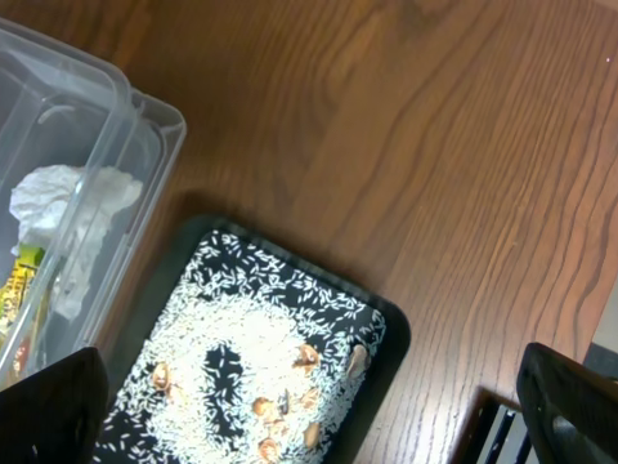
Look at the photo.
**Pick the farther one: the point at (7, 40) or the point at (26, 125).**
point at (26, 125)

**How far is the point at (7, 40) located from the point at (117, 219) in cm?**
13.8

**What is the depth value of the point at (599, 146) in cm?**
35.4

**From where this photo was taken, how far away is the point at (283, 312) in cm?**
33.2

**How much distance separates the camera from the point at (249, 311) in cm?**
33.2

